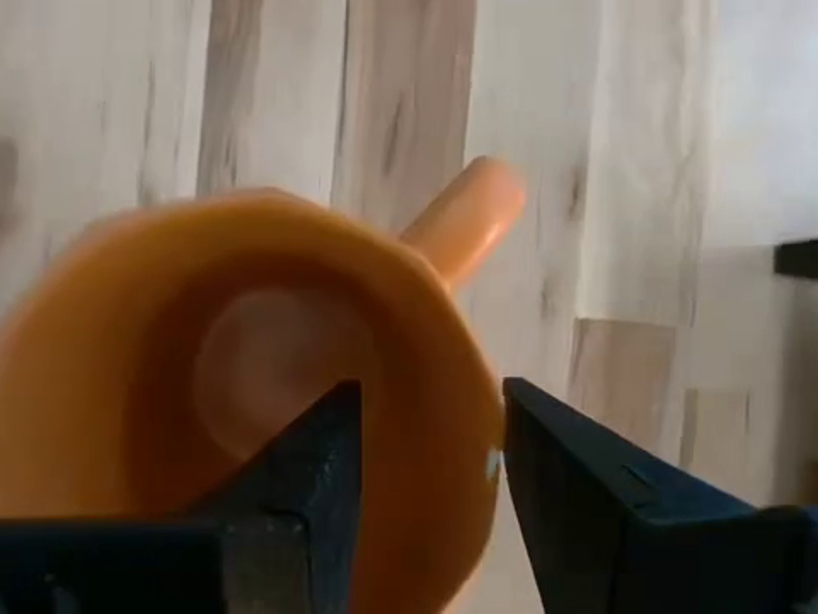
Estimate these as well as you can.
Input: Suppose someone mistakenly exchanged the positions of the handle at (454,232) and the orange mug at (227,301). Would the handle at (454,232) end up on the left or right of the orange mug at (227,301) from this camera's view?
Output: left
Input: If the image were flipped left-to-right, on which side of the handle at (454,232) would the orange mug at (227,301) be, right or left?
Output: right
